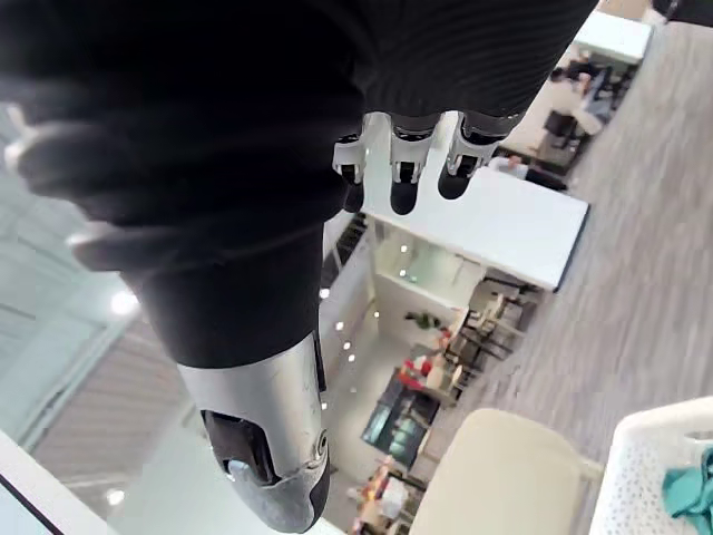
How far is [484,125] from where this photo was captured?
0.380 ft

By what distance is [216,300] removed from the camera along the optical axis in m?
0.06

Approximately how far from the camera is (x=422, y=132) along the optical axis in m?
0.14

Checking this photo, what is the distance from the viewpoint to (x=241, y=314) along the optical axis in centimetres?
5.9

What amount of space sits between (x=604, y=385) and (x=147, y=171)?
6.109ft

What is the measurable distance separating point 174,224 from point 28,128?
22 mm

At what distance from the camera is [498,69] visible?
0.235ft

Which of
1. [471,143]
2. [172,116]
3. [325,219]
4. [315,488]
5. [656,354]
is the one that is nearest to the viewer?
[172,116]

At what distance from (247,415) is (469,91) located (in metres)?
0.09

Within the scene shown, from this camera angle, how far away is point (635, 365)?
4.248ft

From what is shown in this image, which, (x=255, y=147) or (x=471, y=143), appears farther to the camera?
(x=471, y=143)

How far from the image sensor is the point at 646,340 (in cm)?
129.2

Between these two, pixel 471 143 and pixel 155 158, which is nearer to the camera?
pixel 155 158

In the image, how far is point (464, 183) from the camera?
0.19m

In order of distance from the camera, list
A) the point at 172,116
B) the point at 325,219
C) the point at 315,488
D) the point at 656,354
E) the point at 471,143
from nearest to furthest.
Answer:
the point at 172,116, the point at 325,219, the point at 315,488, the point at 471,143, the point at 656,354

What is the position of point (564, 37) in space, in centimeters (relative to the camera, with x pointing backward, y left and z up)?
(-6.7, -4.3, 4.9)

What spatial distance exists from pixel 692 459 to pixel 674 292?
45.79 inches

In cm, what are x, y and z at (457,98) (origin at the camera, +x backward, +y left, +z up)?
(-8.1, -2.6, 4.3)

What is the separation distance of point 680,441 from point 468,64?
56.6cm

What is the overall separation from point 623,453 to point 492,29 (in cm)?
58.1

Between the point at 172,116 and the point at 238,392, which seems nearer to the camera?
the point at 172,116

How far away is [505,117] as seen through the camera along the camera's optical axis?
104mm

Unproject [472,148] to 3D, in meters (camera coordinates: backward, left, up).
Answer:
(-0.138, -0.051, 0.054)
